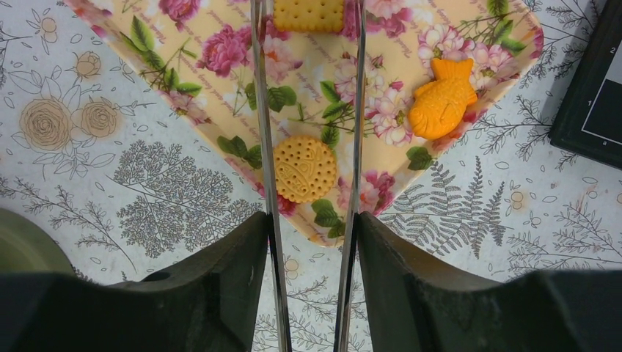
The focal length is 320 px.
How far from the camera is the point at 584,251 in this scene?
0.24 metres

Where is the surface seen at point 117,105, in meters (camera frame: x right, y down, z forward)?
(-0.146, -0.055, 0.233)

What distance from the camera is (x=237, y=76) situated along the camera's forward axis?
225mm

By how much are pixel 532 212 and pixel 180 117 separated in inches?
10.74

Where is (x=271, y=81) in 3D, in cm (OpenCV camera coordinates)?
(-3.0, -6.9, 22.4)

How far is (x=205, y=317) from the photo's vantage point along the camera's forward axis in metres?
0.07

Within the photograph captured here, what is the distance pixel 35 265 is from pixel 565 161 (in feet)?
1.32

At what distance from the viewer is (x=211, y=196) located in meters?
0.24

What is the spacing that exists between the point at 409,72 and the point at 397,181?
0.08 meters

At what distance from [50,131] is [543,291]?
0.30 m

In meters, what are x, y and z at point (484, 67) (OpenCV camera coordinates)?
(0.120, -0.079, 0.222)

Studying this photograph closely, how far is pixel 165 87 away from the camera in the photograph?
8.63 inches

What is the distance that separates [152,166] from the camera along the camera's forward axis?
0.781 ft

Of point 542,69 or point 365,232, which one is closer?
point 365,232

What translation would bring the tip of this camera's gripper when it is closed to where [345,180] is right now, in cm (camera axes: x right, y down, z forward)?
(2.4, -1.8, 8.4)

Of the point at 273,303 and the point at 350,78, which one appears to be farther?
the point at 273,303

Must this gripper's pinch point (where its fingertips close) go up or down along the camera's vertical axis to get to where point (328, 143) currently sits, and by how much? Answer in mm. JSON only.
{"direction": "up", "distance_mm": 44}

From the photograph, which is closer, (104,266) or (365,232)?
(365,232)

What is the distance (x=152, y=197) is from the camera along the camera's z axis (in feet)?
0.79

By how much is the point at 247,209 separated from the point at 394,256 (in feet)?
0.55

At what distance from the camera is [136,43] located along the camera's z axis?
0.737 ft

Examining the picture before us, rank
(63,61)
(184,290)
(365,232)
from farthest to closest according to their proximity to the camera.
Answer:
1. (63,61)
2. (365,232)
3. (184,290)

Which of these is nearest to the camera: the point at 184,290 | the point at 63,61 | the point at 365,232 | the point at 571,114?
the point at 184,290

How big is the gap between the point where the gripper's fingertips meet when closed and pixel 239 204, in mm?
107

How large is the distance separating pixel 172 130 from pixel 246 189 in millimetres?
71

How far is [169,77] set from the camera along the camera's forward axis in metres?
0.23

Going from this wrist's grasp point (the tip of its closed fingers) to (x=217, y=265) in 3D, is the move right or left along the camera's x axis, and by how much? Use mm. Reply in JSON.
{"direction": "left", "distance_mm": 25}
